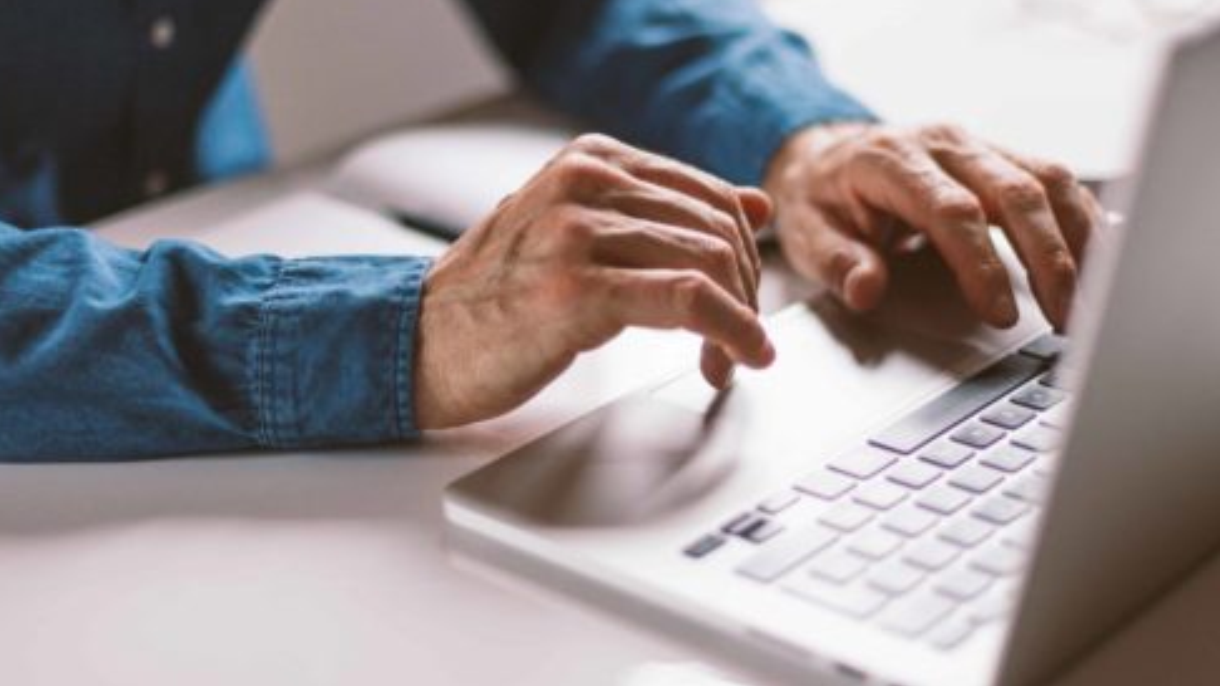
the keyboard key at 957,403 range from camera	100 cm
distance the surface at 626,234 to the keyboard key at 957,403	14 cm
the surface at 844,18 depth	149 cm
